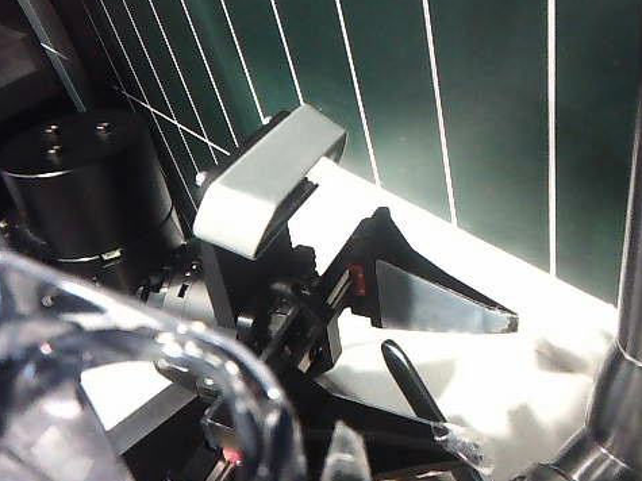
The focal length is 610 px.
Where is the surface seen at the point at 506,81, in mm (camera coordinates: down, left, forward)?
(-80, -93, 301)

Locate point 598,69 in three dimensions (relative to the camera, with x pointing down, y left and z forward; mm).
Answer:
(-74, -119, 254)

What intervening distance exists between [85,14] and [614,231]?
2.414 ft

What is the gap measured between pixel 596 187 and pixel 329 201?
265mm

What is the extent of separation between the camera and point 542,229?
343mm

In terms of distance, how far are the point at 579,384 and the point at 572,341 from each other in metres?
0.03

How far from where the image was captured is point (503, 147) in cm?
33.0

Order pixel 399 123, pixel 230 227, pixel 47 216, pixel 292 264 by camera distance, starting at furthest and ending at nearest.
1. pixel 399 123
2. pixel 292 264
3. pixel 47 216
4. pixel 230 227

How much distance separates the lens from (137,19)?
0.68 meters

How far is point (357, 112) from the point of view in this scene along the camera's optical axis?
16.99 inches

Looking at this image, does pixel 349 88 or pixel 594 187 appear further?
pixel 349 88

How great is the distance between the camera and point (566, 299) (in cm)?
35.5

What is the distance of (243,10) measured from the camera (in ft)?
1.57

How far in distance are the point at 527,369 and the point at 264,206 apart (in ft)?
0.79

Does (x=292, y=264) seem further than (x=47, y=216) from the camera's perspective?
Yes

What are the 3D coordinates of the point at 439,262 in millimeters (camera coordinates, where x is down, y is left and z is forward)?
(16, -84, 429)

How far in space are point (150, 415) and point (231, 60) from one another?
0.989ft

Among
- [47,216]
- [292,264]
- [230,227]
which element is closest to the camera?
[230,227]

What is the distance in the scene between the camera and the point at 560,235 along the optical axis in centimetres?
33.4

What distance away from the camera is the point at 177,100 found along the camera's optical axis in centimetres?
72.6

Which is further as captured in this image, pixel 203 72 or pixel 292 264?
pixel 203 72

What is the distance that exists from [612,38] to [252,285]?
185mm

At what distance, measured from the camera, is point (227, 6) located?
0.50 metres
